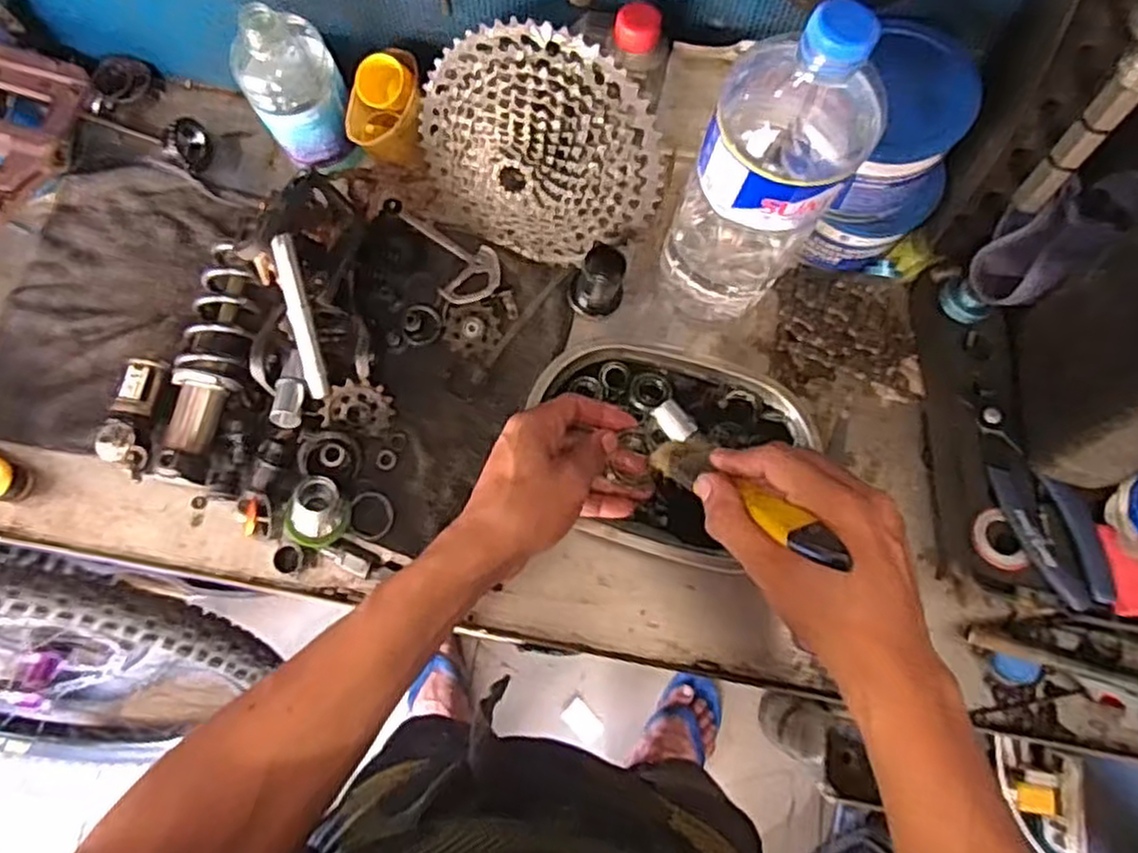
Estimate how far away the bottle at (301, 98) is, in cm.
61.5
